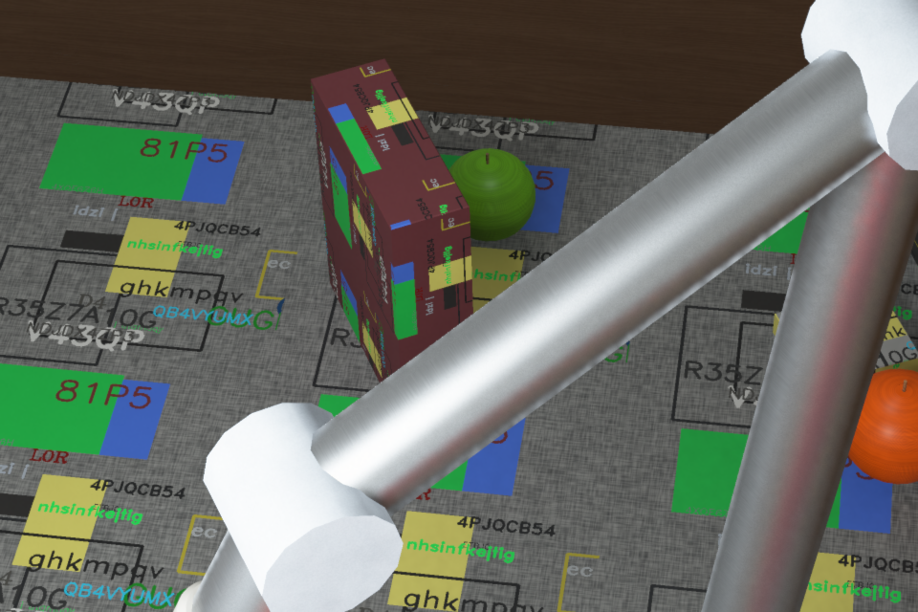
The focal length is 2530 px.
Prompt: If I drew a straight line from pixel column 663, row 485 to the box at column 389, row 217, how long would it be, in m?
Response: That's roughly 0.30 m.

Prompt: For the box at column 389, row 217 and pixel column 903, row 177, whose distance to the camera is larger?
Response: That would be the box at column 389, row 217.

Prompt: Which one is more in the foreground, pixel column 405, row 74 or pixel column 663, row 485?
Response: The nearer one is pixel column 663, row 485.

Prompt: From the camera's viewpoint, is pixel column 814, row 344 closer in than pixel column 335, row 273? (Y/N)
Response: Y

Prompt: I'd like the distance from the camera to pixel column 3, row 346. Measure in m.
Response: Close to 1.97 m.

